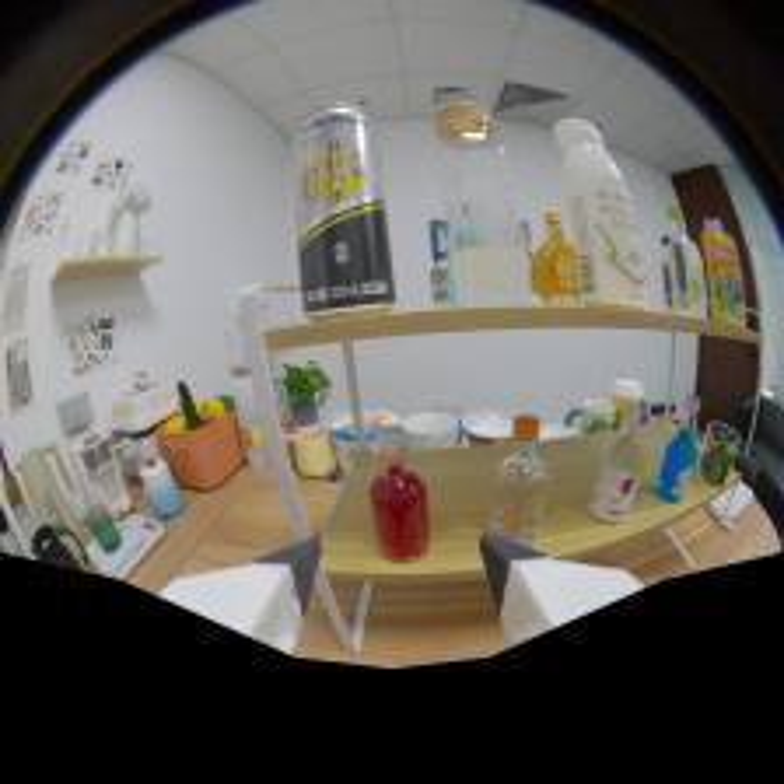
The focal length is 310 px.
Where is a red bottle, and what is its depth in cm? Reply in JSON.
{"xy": [397, 495], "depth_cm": 18.2}
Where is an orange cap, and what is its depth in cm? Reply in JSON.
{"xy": [526, 428], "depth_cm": 17.9}
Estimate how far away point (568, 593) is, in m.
0.061
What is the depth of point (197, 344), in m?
1.018
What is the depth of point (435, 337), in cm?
194.4
